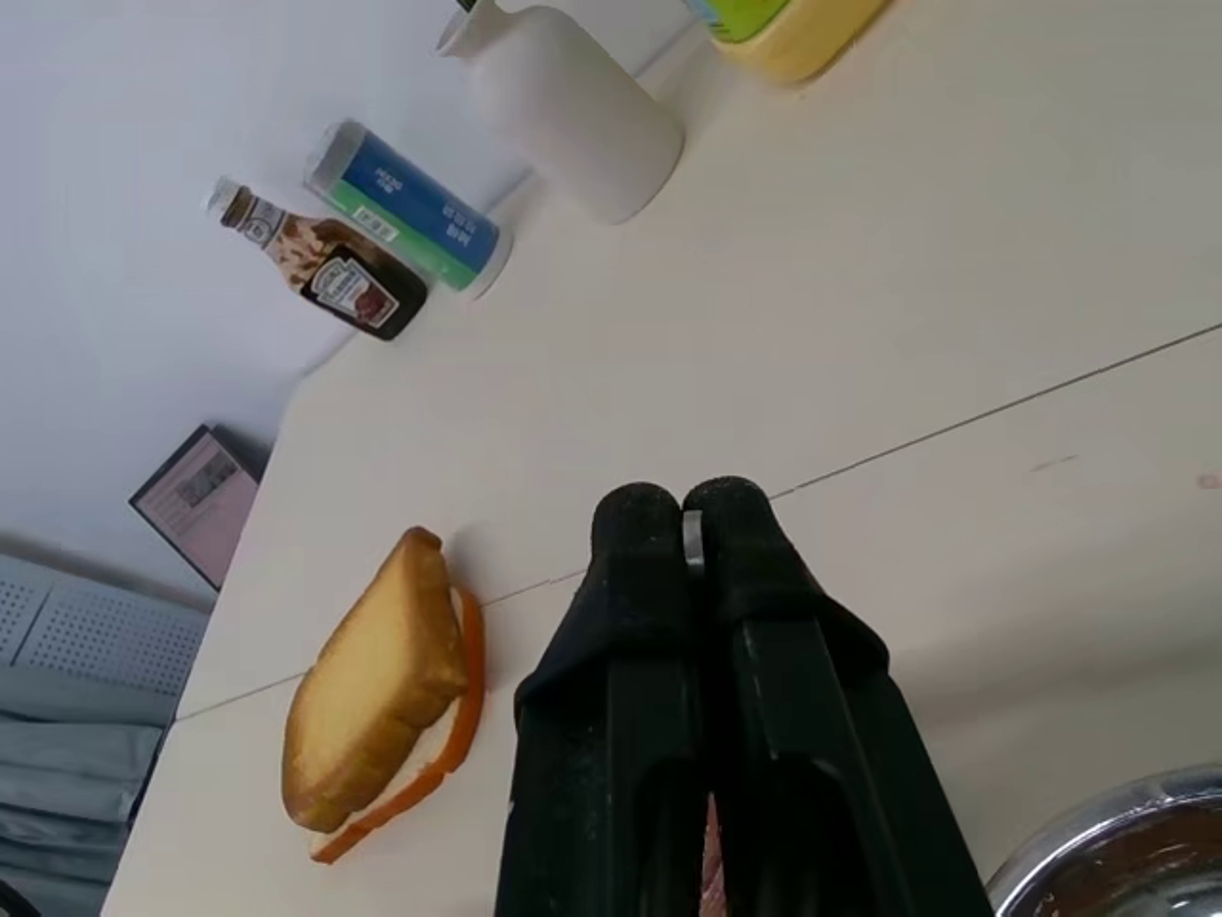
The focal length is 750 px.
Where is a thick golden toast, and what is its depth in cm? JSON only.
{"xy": [388, 673], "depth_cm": 35.4}
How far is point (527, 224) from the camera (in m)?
0.577
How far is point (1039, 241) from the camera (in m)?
0.241
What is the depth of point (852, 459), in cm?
25.8
